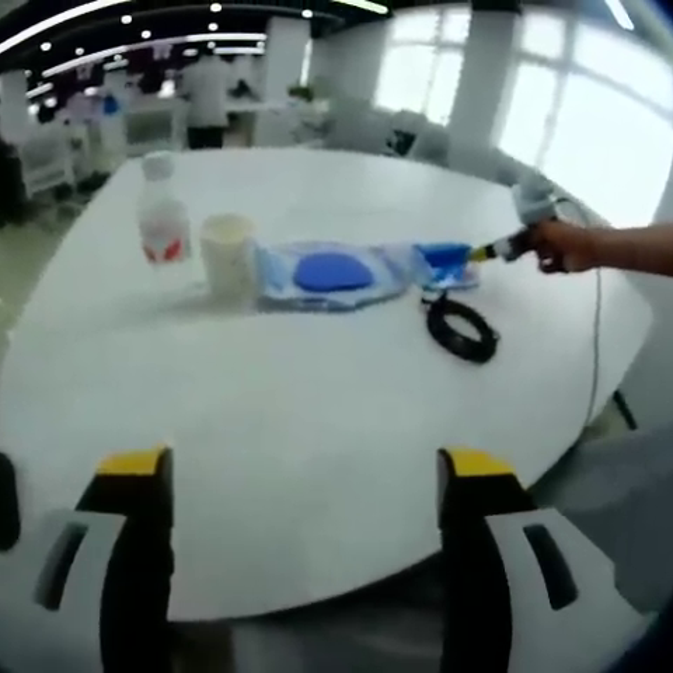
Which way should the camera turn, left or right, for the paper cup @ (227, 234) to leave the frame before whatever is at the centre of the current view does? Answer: right
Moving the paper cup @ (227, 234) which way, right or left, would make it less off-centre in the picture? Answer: right
